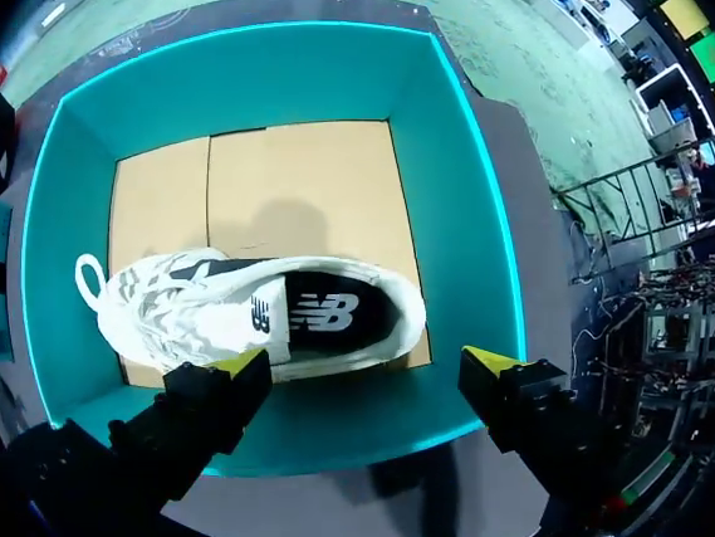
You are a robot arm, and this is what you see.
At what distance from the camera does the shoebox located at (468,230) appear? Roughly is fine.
The shoebox located at (468,230) is at a depth of 18 centimeters.
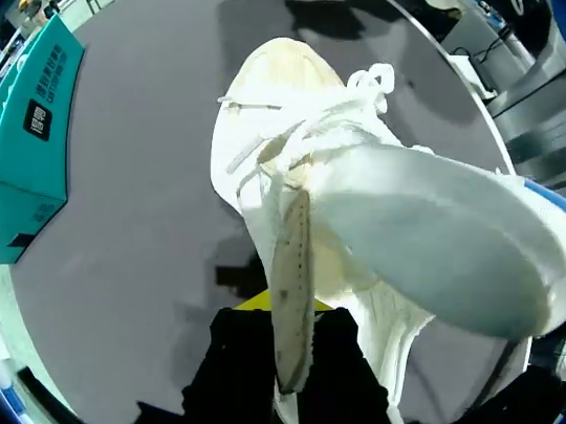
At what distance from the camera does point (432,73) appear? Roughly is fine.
Point (432,73) is at a depth of 22 centimeters.
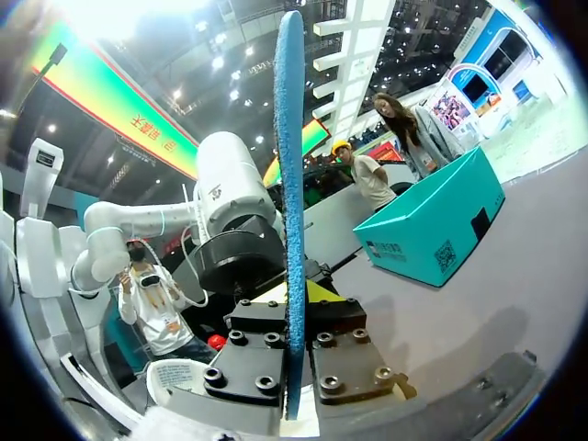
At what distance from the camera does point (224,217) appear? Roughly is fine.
Point (224,217) is at a depth of 21 centimeters.
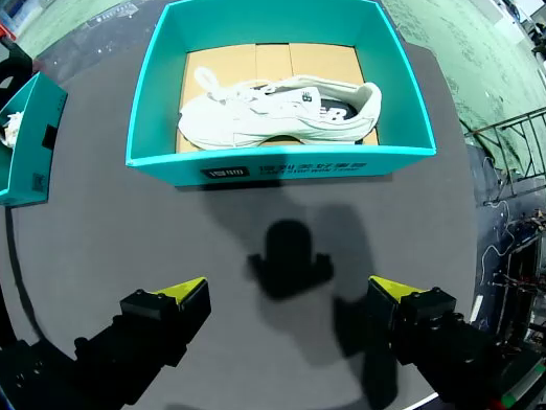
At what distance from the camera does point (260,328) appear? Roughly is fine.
Point (260,328) is at a depth of 33 centimeters.
